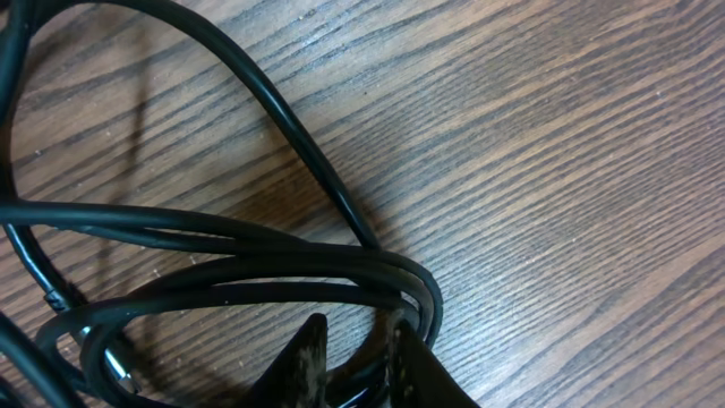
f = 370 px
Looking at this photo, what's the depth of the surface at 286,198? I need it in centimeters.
I'd say 12.4 centimeters.
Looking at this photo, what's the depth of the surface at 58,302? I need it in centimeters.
I'd say 11.9 centimeters.
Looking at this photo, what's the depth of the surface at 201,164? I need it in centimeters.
I'd say 11.9 centimeters.
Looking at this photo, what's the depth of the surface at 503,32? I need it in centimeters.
I'd say 12.1 centimeters.
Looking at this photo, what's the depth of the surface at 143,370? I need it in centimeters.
I'd say 13.1 centimeters.
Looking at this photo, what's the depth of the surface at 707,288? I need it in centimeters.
I'd say 15.1 centimeters.
